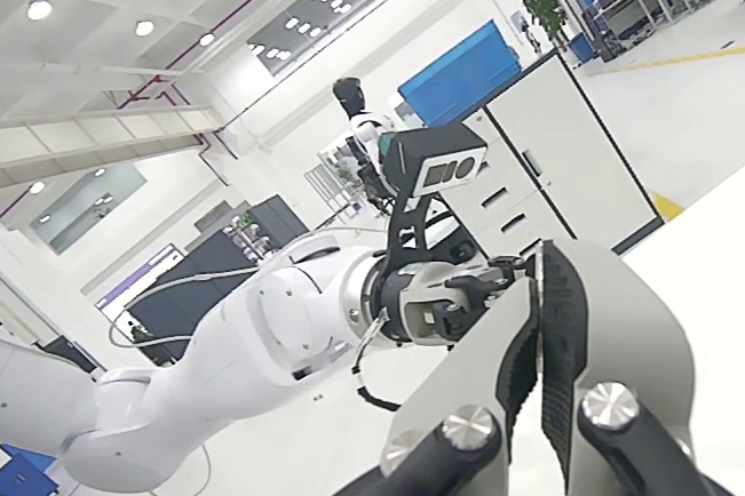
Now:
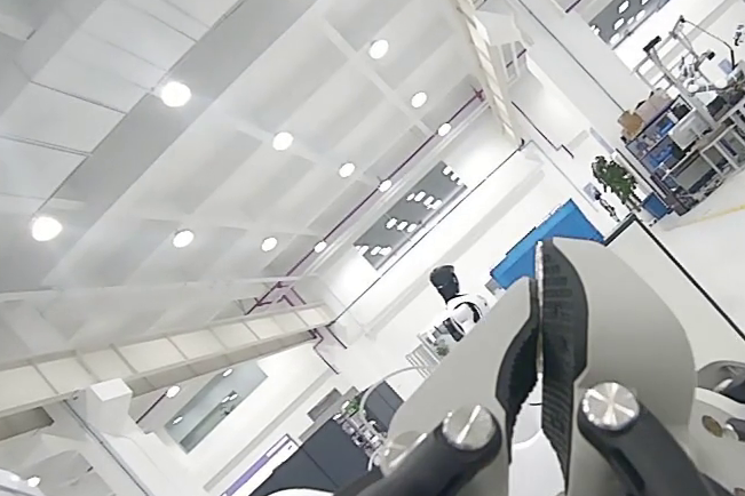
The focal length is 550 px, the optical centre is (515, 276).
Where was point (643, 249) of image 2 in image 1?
[562, 93]
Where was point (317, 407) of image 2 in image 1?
[204, 218]
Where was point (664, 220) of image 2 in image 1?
[588, 64]
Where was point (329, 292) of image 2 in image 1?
[216, 93]
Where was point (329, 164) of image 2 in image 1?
out of view
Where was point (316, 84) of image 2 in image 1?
out of view
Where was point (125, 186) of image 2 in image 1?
out of view
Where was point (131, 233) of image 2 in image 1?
out of view
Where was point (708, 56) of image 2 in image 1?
out of view
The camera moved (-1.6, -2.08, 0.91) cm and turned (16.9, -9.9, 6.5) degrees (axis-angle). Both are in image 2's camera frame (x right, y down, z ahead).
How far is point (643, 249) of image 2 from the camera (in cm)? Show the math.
Match in image 1: (562, 93)
Lens distortion: small
With the camera's turn undone = (562, 93) rotated by (-16.9, 9.9, -6.5) degrees = (644, 250)
Disparity in x = 644 - 643 = 1 px, too small to triangulate
Depth by eye ≈ 234.3 cm
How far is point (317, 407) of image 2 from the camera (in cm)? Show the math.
Match in image 1: (204, 218)
Lens distortion: too large to triangulate
Depth by eye ≈ 644.1 cm
